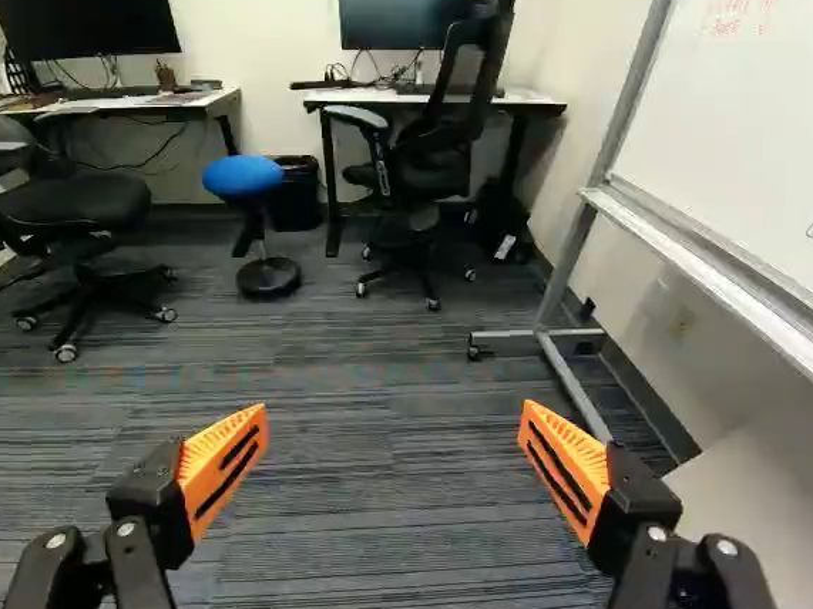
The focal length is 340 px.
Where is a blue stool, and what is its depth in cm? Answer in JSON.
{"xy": [241, 178], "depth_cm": 129.4}
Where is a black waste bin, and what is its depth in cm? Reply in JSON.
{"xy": [295, 209], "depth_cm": 216.2}
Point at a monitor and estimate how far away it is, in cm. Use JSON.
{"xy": [51, 17], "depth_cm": 147.8}
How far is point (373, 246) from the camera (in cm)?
198.3
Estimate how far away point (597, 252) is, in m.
1.420
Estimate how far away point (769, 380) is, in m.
0.779
